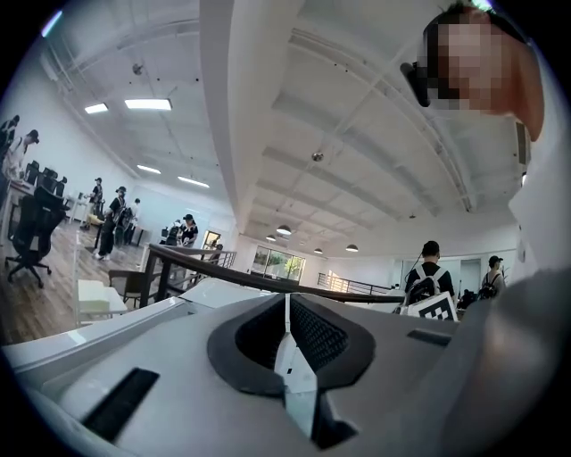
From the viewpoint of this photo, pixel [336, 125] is 205 centimeters away.
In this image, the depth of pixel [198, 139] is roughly 303 centimeters.
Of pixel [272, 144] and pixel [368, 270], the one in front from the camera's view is pixel [272, 144].
